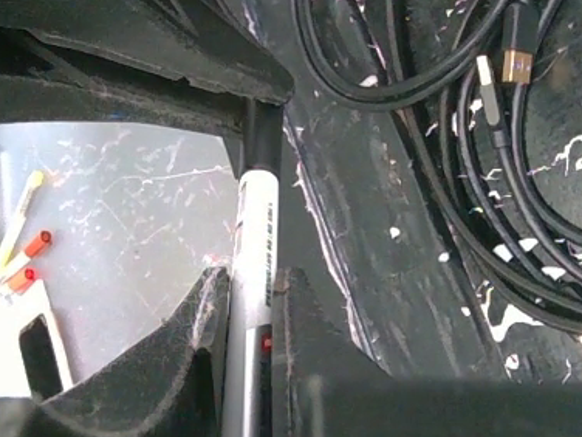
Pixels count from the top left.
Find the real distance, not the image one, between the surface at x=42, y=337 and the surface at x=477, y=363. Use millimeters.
My estimate is 433 mm.
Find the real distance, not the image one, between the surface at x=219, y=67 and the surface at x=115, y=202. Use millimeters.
My estimate is 373 mm.
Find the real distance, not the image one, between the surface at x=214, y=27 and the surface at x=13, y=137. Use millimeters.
My estimate is 539 mm.
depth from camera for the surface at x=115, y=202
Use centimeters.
I'd estimate 51.8 cm.
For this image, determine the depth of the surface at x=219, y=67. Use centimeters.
The surface at x=219, y=67 sits about 16.5 cm away.
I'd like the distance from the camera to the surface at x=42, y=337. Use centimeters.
I'd say 60.9 cm.
